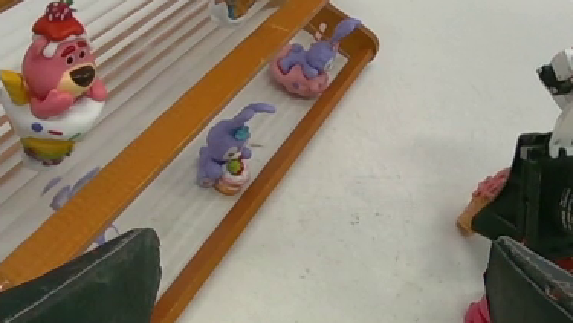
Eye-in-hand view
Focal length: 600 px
After rotating the image a quarter turn to the right, would the pink toy at <60, 63> sit below or above the purple bunny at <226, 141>? Format: JSON
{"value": "above"}
If a divider is placed between the purple bunny and the strawberry cake toy at <54, 101>, on which side of it in the image does the strawberry cake toy at <54, 101> end up, left or right? Format: JSON
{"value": "left"}
Scanning the photo bottom row first and moving up, which gets encountered later, the pink toy at <60, 63> or the purple bunny? Format: JSON
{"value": "the pink toy"}
If a loop walks image rows from top to bottom, which of the pink toy at <60, 63> or the purple bunny does it hit first? Format: JSON
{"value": "the pink toy"}
In a camera frame with z pointing forward, is the z-offset from the pink toy at <60, 63> to the purple bunny negative or positive? Format: JSON
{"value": "positive"}
In the camera's view, which direction should the gripper travel to reach the strawberry cake toy at <54, 101>, right or left? Format: JSON
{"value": "left"}
